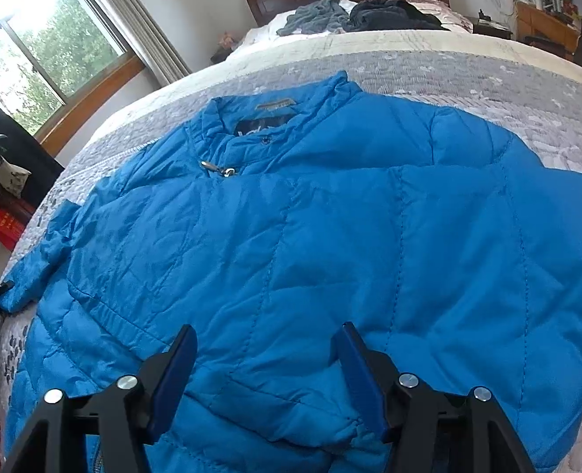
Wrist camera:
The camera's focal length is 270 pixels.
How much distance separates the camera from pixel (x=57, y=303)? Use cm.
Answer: 20.6 cm
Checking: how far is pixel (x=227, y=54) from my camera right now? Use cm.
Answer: 214.3 cm
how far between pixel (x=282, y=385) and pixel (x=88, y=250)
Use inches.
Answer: 9.4 in
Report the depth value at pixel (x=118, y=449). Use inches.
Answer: 1.5 in
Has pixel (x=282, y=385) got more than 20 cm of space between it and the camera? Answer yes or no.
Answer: no
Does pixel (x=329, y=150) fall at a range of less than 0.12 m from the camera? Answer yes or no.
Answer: no
